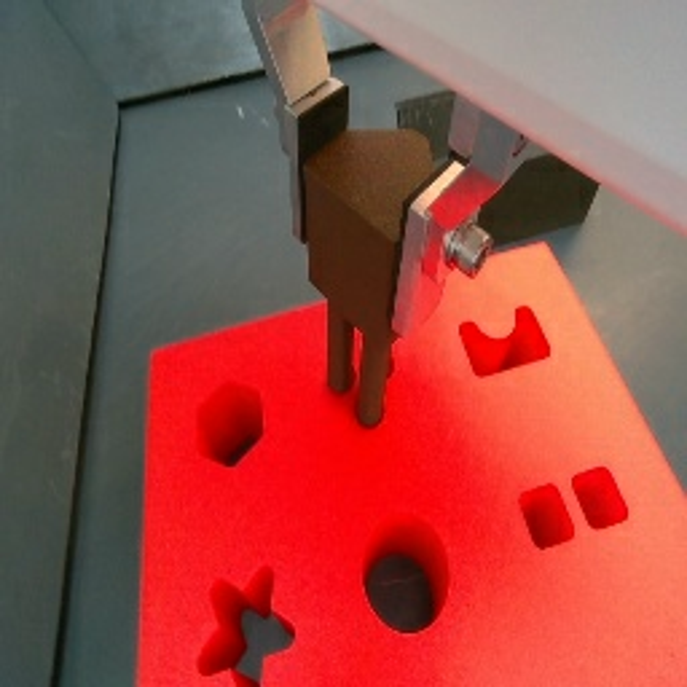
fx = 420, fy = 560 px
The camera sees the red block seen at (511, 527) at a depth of 175 millimetres.
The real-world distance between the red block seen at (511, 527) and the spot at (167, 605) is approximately 144 millimetres.
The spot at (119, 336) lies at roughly 295 millimetres from the camera.
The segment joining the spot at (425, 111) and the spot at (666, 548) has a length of 272 millimetres.
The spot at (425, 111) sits 337 millimetres from the camera.
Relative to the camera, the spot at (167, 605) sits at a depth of 170 millimetres.
